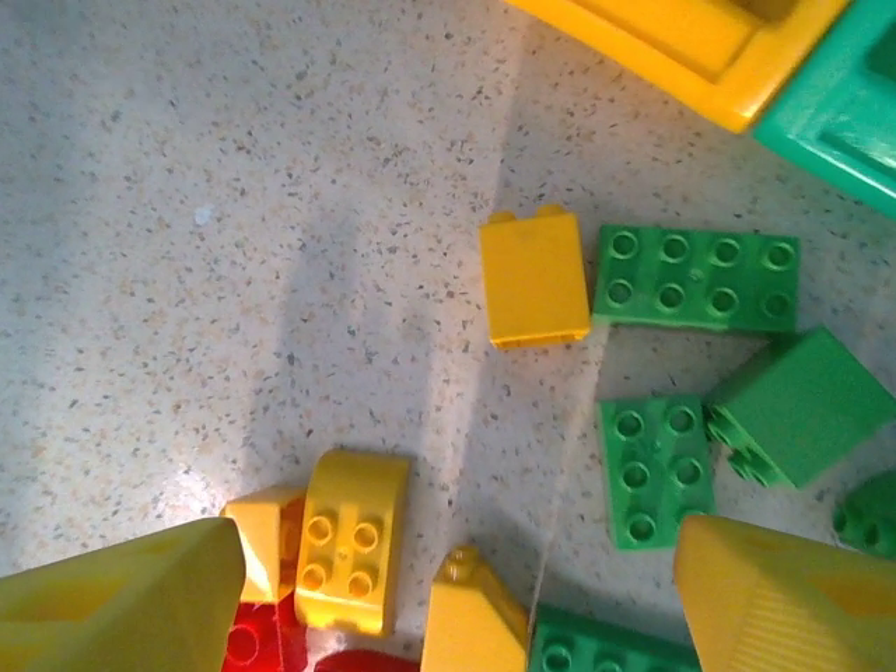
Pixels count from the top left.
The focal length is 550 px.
(1) Would tapping the green brick near [801, 405] from the left move it closer to the middle of the image?
Solution: no
(2) Which way does the yellow lego near [534, 273] slide in the picture if it's pulled away from the green lego near [717, 280], left or right?
Solution: left
(3) In a vertically flipped version of this photo, is the green brick near [801, 405] on the right or left?
Solution: right
(4) If you ran np.flipud on the photo, which side would the green lego near [717, 280] appear on, right or left?
Solution: right
